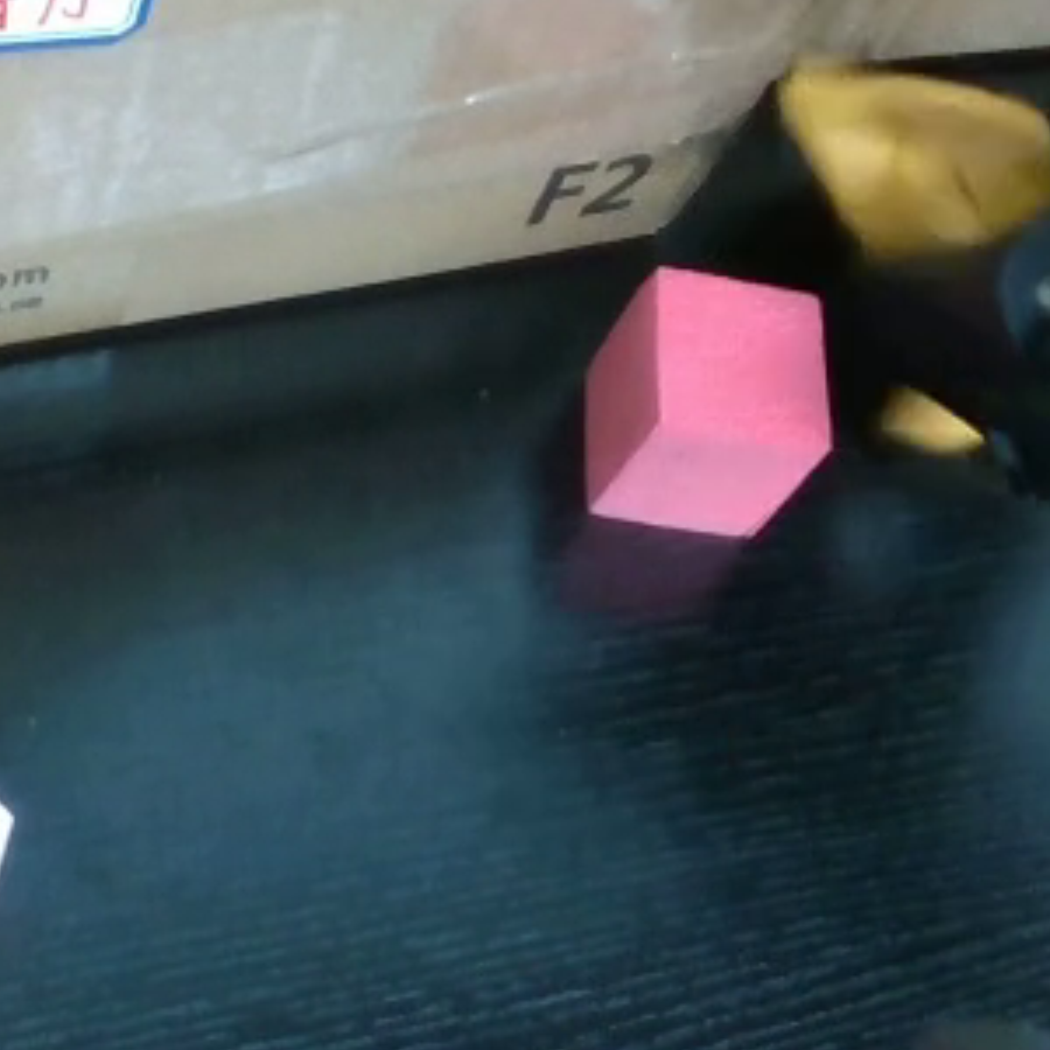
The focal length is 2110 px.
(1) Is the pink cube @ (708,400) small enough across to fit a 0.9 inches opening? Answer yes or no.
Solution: no
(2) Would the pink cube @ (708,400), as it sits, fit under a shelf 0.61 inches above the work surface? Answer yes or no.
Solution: no
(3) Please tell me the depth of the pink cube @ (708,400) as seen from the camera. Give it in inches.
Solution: 16.6
